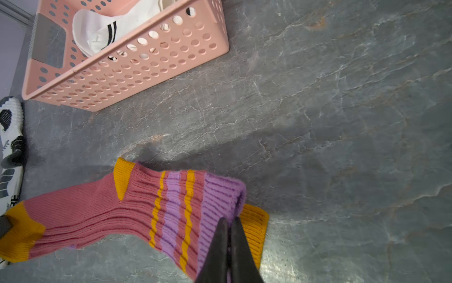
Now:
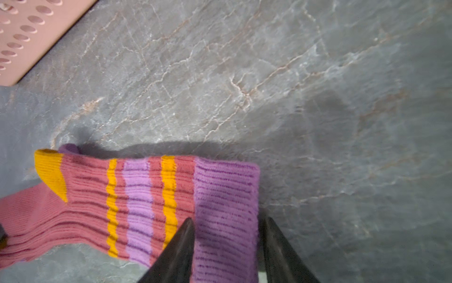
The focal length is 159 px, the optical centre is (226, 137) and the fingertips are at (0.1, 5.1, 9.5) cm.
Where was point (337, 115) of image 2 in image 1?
[319, 173]
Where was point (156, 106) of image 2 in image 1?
[207, 147]
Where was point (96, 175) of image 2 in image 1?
[152, 182]
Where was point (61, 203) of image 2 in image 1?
[116, 201]
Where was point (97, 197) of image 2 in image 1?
[149, 197]
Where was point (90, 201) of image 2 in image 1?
[143, 201]
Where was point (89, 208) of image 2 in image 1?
[141, 206]
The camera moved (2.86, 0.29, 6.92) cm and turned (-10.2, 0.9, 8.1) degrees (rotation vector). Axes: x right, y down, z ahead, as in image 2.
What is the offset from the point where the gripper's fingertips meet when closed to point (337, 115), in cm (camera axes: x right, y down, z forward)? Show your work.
Same point in image 1: (319, 173)
Lens distortion: small
Corrected for the turn = (319, 173) rotated by (10.2, -0.9, -8.1) degrees = (316, 131)
Parallax in x = 316 - 337 = -21 px
Pixels from centre = 316 - 226 = 90 px
Depth = (focal length · move right - pixels from centre · move ahead) / parallax = (159 · 2.86 - 90 · 6.92) / (-21) = (454.74 - 622.8) / (-21) = -168.06 / (-21) = 8.0 cm
Right of the camera = (x - centre x) · depth / focal length = (337 - 226) · 8.0 / 159 = 5.6 cm
Down from the camera = (y - centre y) · depth / focal length = (115 - 137) · 8.0 / 159 = -1.1 cm
From the fingertips = (right, down, depth) - fingertips = (5.6, -1.1, 8.0) - (0.1, 5.1, 9.5) = (5.5, -6.2, -1.5) cm
Would the fingertips close on that exact spot? no
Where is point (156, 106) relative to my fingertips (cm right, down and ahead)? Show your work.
Same point in image 1: (207, 147)
Lens distortion: small
Corrected for the turn = (207, 147) rotated by (10.2, -0.9, -8.1) degrees = (204, 121)
Parallax in x = 204 - 156 = 48 px
Pixels from centre = 204 - 226 = -22 px
Depth = (focal length · move right - pixels from centre · move ahead) / parallax = (159 · 2.86 - (-22) · 6.92) / 48 = (454.74 - (-152.24)) / 48 = 606.98 / 48 = 12.6 cm
Right of the camera ≈ -5.6 cm
Down from the camera ≈ -2.3 cm
From the fingertips = (right, down, depth) - fingertips = (-5.6, -2.3, 12.6) - (0.1, 5.1, 9.5) = (-5.7, -7.4, 3.1) cm
Would the fingertips close on that exact spot? no
